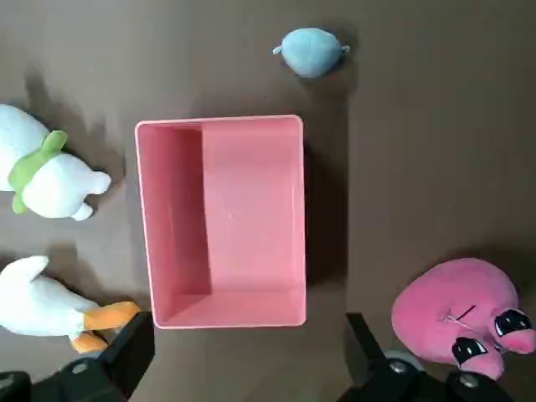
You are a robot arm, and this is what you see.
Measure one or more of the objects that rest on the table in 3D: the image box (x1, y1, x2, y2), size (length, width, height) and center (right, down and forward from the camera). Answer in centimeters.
1. small blue plush toy: [273, 28, 350, 79]; [8.5, 7.9, 6.2]; [6.7, -23.3, 50.8] cm
2. pink plastic box: [136, 116, 306, 328]; [32.3, 24.7, 9.2]; [-6.6, 3.2, 53.7] cm

